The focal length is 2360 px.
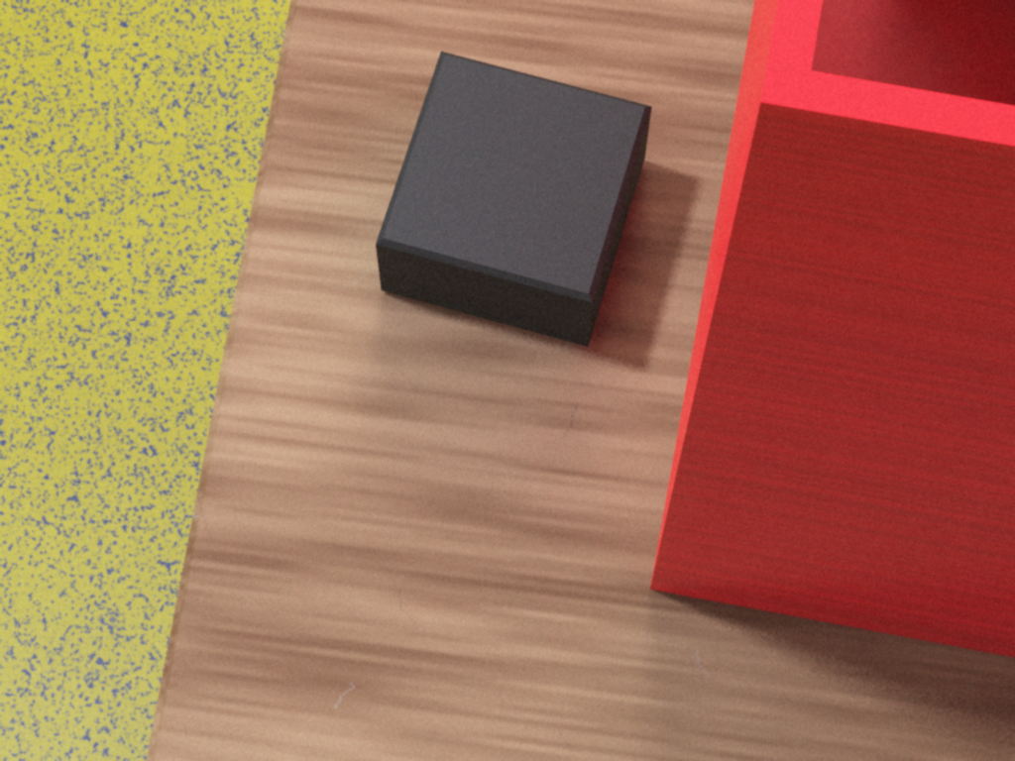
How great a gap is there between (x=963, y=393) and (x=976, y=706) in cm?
14.3

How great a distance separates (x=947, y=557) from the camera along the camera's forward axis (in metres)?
0.43

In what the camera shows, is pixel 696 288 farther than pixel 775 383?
Yes

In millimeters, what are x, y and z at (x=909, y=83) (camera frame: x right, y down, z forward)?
(89, -66, 522)

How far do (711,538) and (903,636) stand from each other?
6.1 centimetres

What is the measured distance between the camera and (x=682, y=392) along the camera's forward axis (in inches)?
19.70

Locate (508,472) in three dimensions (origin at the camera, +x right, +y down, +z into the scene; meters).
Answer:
(0.000, 0.019, 0.494)

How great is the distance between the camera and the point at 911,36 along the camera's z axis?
0.53 metres

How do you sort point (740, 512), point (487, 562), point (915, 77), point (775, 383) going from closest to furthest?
point (775, 383), point (740, 512), point (487, 562), point (915, 77)

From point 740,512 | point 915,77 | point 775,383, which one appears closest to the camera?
point 775,383

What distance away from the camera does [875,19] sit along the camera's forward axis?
528 millimetres

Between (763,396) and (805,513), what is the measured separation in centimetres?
5.6

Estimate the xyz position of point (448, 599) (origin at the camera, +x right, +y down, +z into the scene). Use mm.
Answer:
(-12, 45, 485)

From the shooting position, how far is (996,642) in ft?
1.55

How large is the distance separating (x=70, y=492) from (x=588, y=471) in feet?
3.34

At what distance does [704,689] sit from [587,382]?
2.75 inches

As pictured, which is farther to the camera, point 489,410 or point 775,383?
point 489,410

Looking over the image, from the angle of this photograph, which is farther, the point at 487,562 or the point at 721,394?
the point at 487,562

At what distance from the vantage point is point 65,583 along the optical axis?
1.45 metres

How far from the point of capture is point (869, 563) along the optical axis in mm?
440

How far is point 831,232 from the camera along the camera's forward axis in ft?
1.01

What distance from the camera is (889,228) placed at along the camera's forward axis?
0.30m

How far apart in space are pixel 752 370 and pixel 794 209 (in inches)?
2.32
